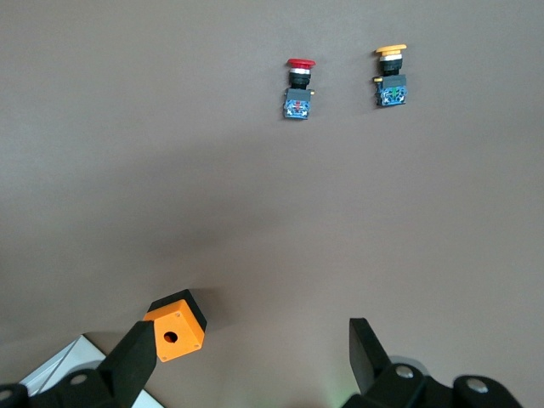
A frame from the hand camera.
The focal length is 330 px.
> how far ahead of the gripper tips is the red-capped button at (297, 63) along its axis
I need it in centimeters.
About 29.3 cm, forward only.
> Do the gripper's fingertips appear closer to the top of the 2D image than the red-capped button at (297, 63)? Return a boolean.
False.
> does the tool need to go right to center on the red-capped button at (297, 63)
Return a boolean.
True
